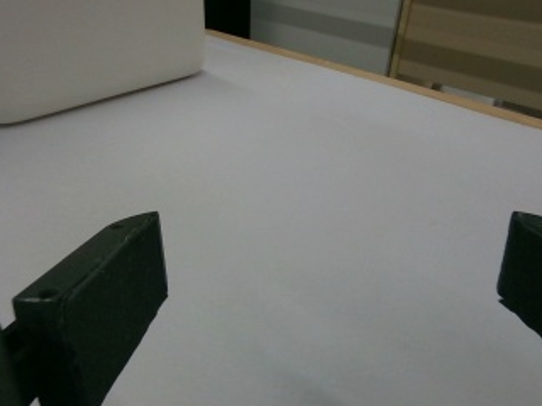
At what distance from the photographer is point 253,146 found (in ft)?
1.024

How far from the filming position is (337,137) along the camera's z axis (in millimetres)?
329

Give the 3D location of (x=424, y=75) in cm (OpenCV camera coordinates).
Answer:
(60.6, -50.5, 140.6)

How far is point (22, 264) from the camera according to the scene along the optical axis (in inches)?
7.96

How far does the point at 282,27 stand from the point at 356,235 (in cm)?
168.5

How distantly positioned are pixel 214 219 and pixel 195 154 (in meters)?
0.084

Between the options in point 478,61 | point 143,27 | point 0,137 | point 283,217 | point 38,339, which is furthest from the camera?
point 478,61

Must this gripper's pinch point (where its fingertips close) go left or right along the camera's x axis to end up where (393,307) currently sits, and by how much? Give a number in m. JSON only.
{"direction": "right", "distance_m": 0.044}

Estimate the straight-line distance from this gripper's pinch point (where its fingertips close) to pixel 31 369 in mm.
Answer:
78

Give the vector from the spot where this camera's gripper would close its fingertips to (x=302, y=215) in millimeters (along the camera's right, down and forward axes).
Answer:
(3, 2, 127)

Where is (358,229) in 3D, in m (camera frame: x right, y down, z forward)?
(0.055, 0.017, 0.228)

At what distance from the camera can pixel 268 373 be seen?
153 millimetres

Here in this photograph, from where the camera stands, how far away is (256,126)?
0.344m

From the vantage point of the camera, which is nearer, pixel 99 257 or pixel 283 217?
pixel 99 257

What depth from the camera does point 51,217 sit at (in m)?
0.234

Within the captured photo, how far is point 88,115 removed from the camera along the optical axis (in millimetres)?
351

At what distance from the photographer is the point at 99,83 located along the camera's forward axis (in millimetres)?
359

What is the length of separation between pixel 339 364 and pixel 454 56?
1.451 meters

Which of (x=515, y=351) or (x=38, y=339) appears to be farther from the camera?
(x=515, y=351)

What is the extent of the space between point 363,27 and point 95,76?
1.341m

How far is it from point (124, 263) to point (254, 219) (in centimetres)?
16.2

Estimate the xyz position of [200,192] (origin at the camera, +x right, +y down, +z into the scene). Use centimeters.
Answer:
(-4.8, -0.8, 25.8)

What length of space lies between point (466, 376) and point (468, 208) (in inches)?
5.11

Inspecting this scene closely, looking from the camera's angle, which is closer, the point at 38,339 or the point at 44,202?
the point at 38,339

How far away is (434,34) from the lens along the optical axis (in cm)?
131.3

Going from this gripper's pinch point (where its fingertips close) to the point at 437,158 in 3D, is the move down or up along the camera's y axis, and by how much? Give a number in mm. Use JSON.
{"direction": "up", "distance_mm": 45}

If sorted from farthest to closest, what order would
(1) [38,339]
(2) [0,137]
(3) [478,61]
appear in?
(3) [478,61], (2) [0,137], (1) [38,339]
